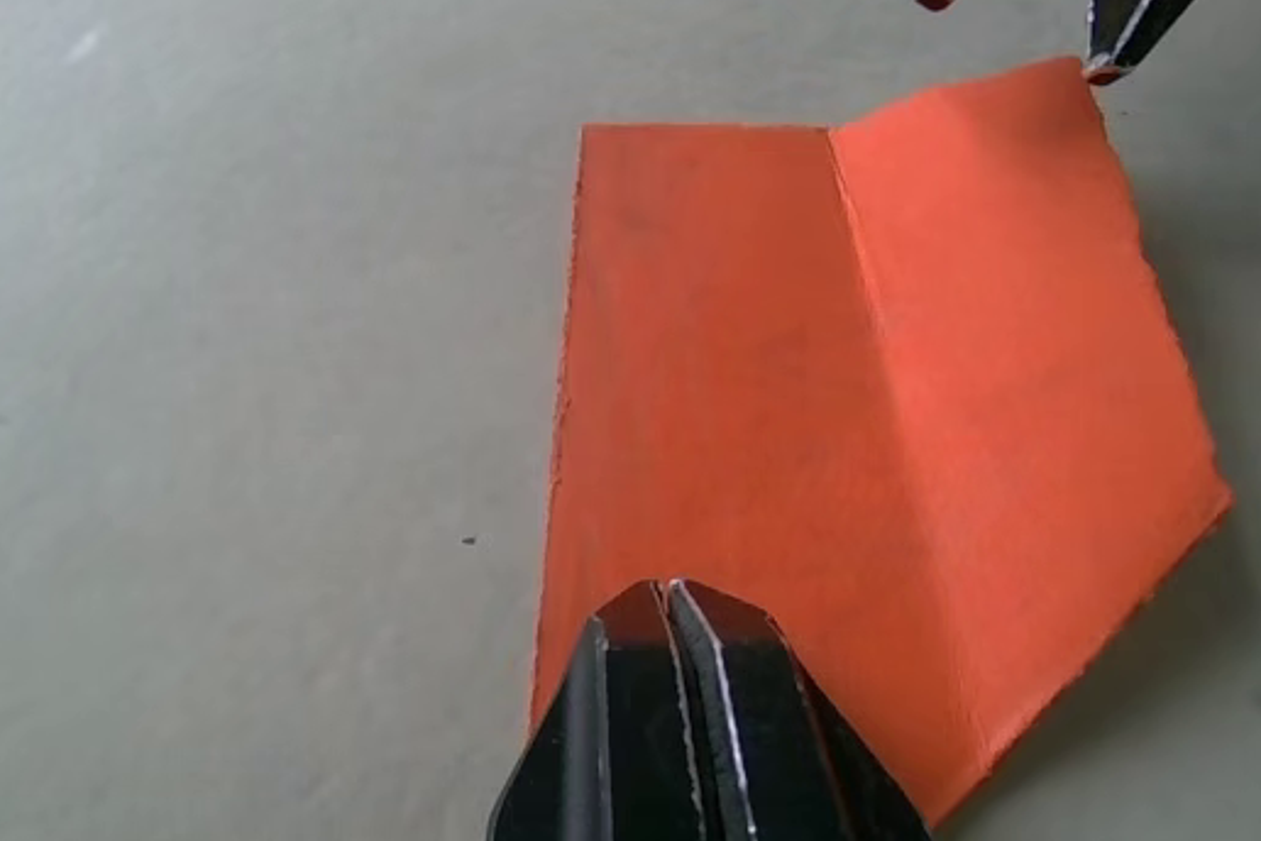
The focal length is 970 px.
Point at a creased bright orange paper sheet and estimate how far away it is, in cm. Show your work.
Location: (876, 392)
Endpoints: (560, 402), (1212, 458)
Size in pixels = sqrt((1212 - 560)^2 + (458 - 402)^2) = 654 px
True size ≈ 7.4 cm
Distance = focal length * true size / size in pixels = 970 * 7.4 / 654 = 11.0 cm
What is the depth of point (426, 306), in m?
0.129
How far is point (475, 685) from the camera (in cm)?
9.9
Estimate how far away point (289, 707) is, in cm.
9.8
